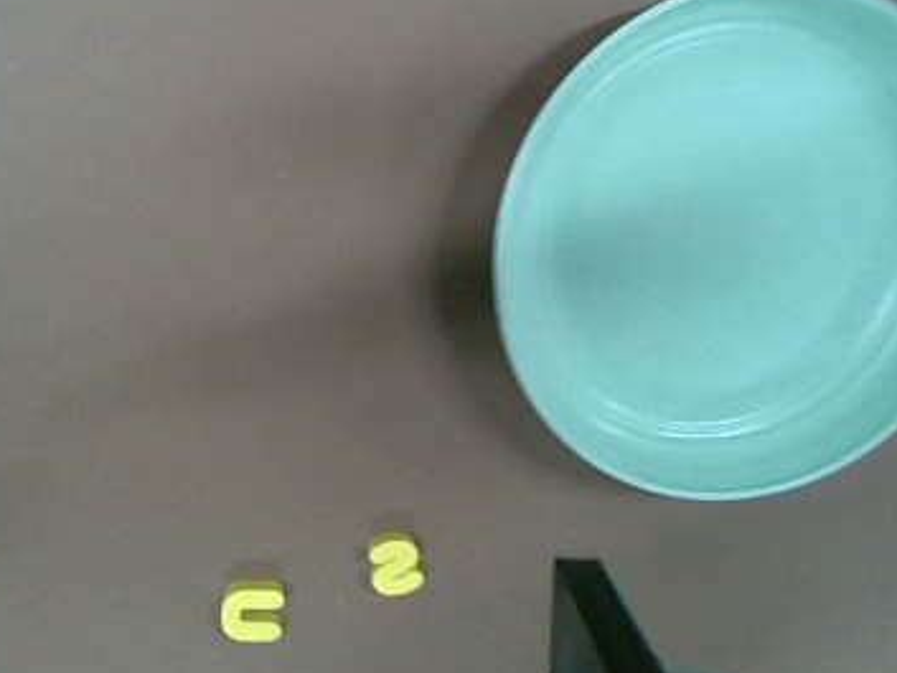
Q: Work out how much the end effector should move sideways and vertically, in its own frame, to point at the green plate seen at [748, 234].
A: right: 0.172 m, up: 0.029 m
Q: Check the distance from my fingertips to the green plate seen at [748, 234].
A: 0.281 m
